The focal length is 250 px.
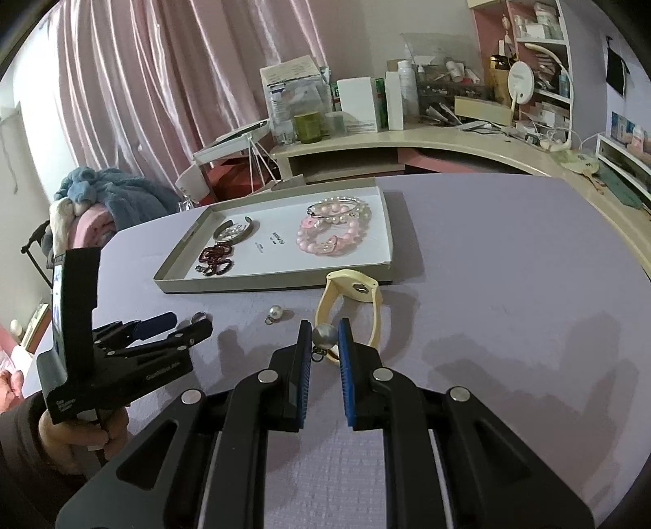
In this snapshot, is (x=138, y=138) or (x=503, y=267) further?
(x=138, y=138)

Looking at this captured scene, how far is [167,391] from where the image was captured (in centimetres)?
18.4

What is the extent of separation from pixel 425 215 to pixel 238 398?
307 millimetres

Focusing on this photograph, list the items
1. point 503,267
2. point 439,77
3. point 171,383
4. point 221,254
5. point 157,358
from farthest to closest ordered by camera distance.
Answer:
point 439,77
point 221,254
point 503,267
point 171,383
point 157,358

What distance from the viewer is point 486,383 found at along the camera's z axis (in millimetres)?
142

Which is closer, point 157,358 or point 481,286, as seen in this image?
point 157,358

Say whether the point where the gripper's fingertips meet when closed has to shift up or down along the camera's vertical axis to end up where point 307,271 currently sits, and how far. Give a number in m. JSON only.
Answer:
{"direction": "up", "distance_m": 0.030}

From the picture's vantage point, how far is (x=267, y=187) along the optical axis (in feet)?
2.391

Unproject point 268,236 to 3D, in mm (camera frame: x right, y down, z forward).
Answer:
(-77, -38, 338)

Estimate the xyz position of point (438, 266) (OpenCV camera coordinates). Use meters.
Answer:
(0.115, 0.002, 0.238)

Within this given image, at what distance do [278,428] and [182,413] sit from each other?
0.098 ft

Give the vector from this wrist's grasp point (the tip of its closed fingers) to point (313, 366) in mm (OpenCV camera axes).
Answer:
(-10, 44, 58)

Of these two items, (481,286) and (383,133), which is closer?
(481,286)

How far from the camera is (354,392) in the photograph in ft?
0.241

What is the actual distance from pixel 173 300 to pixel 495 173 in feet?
1.837

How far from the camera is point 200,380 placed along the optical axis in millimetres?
191

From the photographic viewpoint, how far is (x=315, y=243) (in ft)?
0.925

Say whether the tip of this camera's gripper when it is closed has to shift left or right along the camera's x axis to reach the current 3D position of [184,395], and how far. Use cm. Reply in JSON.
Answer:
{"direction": "left", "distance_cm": 4.6}

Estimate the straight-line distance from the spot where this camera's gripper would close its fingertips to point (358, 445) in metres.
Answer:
0.086

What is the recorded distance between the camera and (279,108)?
64.8 cm

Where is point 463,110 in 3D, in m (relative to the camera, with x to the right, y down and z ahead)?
(0.485, -0.538, 0.657)

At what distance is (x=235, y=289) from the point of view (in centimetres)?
26.3

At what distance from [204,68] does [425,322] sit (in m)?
1.239

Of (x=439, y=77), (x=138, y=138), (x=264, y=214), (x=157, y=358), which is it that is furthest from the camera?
(x=138, y=138)

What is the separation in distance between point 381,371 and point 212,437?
62 millimetres

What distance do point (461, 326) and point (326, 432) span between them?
135 millimetres

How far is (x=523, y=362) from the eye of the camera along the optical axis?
5.56 inches
